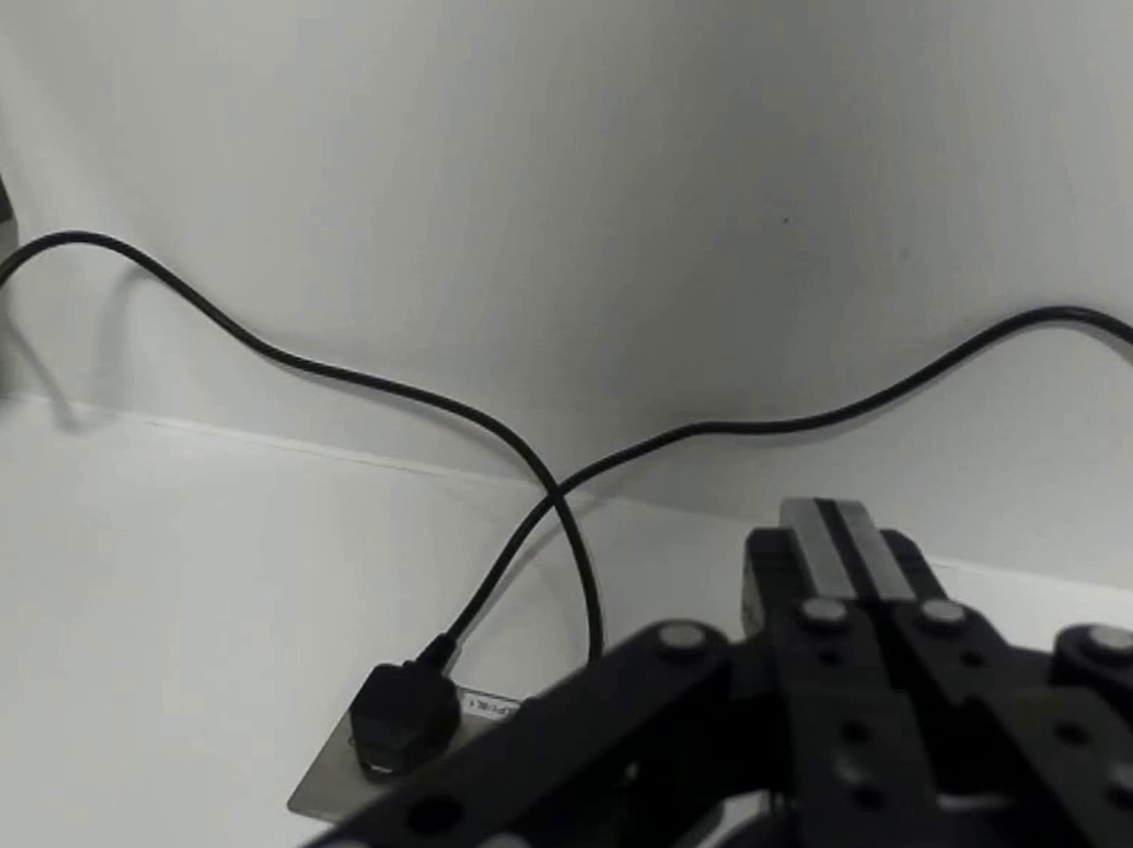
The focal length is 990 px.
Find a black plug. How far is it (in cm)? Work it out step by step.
Pixel: (404, 711)
Edges: (348, 710), (457, 701)
Size in the image = √((457 − 348)² + (710 − 701)²) = 109 px
Physical size ≈ 4.9 cm
Depth = focal length × physical size ÷ size in the image = 990 × 4.9 ÷ 109 = 44.5 cm
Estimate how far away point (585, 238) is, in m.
0.521
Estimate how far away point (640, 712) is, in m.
0.106
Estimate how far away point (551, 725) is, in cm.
10.3
